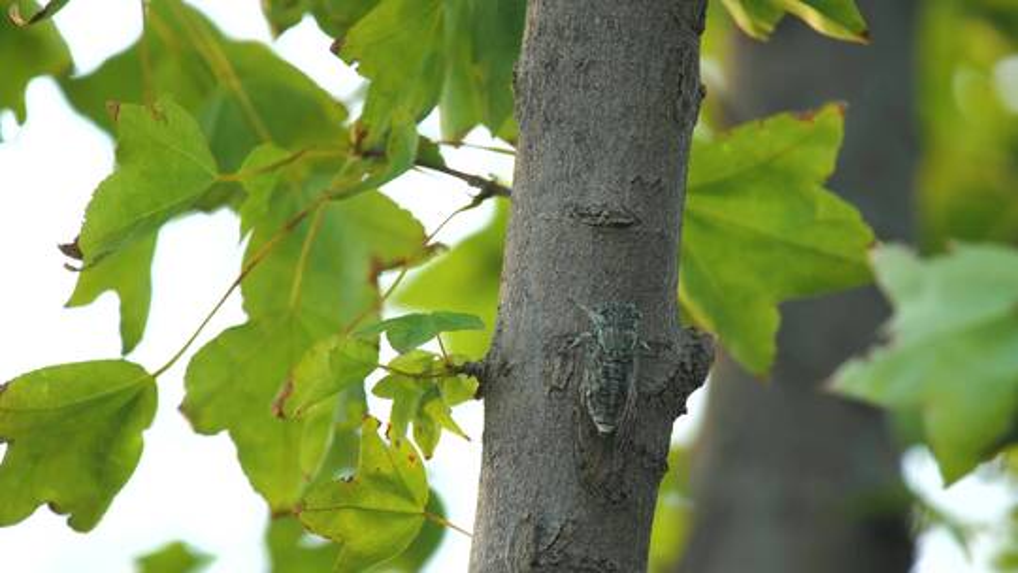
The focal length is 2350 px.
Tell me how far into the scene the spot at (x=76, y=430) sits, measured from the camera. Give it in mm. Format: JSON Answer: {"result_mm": 646}
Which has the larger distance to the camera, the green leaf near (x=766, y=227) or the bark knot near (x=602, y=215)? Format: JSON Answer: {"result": "green leaf"}
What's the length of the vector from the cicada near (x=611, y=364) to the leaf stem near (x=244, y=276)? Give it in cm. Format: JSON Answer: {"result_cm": 14.0}
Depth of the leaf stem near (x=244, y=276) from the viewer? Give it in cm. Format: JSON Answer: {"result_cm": 66.7}
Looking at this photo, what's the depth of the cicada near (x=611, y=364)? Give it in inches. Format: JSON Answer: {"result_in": 22.5}
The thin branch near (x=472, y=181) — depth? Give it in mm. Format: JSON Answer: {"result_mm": 651}
